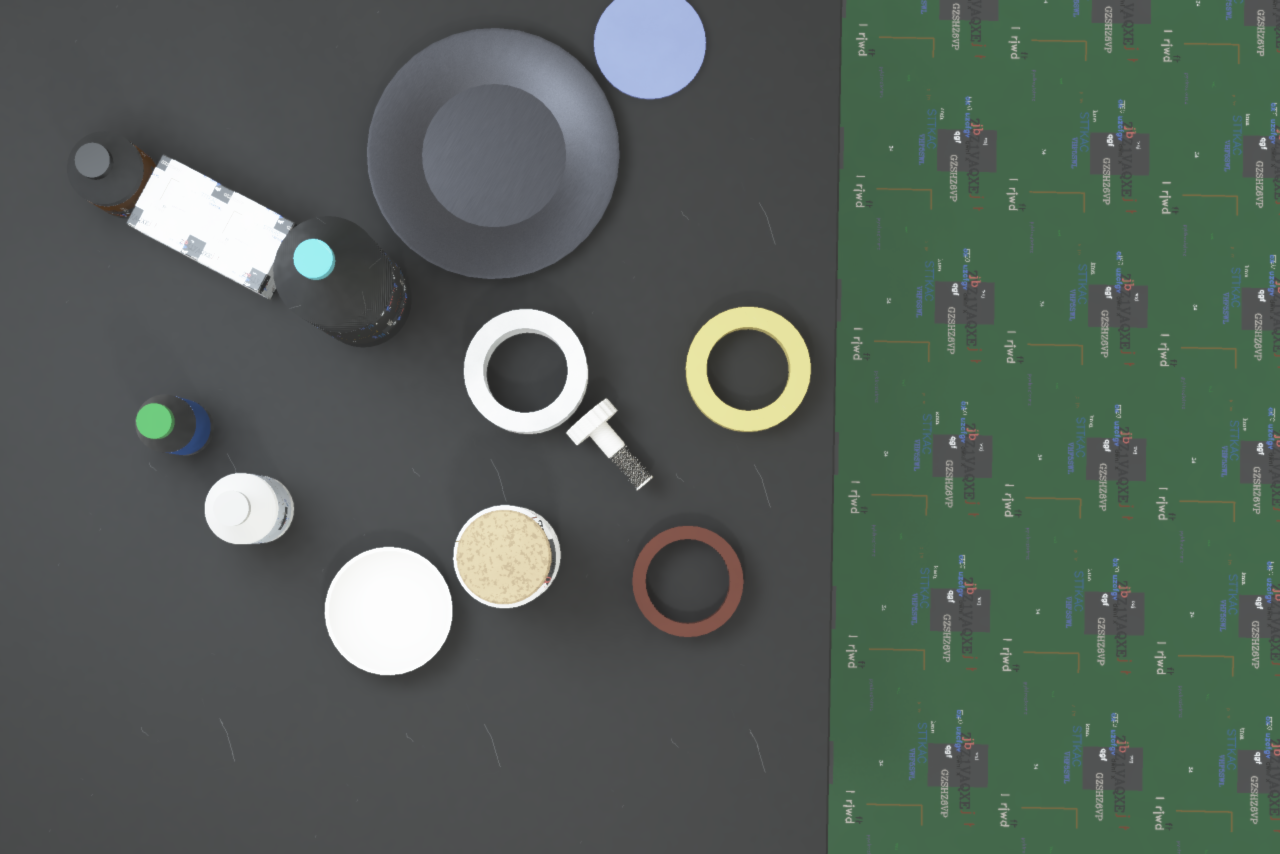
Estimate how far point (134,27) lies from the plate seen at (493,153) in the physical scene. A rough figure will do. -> 35 centimetres.
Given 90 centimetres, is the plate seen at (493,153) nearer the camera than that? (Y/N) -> N.
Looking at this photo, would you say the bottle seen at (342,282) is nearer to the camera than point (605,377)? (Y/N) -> Y.
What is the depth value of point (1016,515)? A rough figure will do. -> 296 centimetres.
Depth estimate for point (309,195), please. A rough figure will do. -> 203 centimetres.
